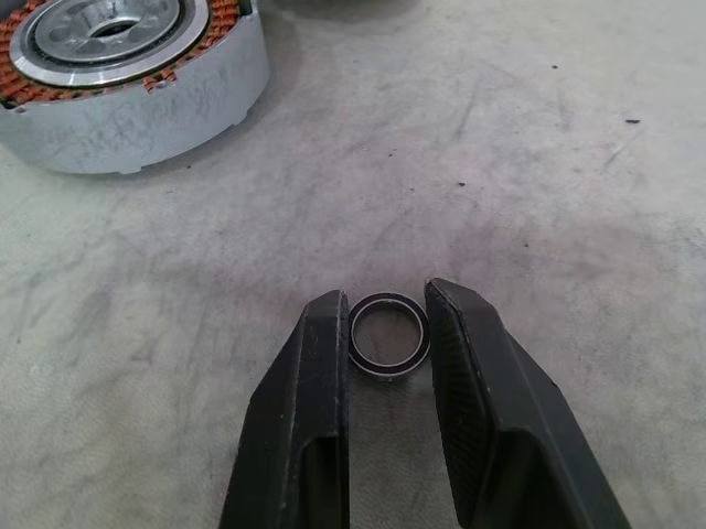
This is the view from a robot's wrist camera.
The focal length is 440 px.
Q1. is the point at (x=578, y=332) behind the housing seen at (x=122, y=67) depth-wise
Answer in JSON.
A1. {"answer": false}

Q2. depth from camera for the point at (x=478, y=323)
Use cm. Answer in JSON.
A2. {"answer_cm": 7.5}

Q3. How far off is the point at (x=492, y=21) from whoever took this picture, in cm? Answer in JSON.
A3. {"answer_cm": 17.4}

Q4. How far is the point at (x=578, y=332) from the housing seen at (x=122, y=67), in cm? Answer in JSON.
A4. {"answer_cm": 14.2}

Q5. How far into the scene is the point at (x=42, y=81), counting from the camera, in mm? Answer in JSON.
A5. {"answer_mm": 125}

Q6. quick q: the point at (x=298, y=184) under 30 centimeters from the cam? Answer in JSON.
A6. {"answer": true}

